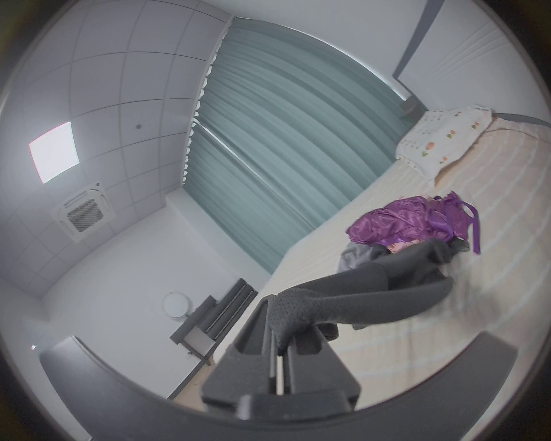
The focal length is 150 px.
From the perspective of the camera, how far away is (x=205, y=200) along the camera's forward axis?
284.7 centimetres

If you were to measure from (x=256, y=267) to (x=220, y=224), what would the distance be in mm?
1162

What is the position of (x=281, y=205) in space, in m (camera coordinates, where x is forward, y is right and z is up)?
(2.009, 0.093, 0.210)

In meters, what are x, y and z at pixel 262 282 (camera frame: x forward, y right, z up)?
(2.872, -0.250, -1.257)

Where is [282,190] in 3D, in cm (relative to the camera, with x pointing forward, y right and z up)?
(189.5, 9.2, 38.5)

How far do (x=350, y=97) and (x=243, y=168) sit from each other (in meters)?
1.55

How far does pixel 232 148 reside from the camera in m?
1.91

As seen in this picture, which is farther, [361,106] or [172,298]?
[172,298]

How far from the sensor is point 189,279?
8.132 ft

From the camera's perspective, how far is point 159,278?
2.21m

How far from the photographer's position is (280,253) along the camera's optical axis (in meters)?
2.53

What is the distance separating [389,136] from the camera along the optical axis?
104.3 cm

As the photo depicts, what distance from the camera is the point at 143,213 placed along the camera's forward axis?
8.125 feet

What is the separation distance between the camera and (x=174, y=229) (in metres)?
2.80

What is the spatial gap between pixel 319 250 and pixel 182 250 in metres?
2.78

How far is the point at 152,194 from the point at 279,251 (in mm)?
2696

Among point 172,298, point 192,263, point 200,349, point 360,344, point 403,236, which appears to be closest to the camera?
point 360,344

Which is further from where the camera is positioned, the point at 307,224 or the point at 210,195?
the point at 210,195

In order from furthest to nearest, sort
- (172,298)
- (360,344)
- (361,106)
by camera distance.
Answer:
(172,298), (361,106), (360,344)

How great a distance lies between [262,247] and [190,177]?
2.02m

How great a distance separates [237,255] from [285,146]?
2231mm

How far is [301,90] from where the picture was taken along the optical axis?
118.6cm

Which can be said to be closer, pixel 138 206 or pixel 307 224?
pixel 307 224
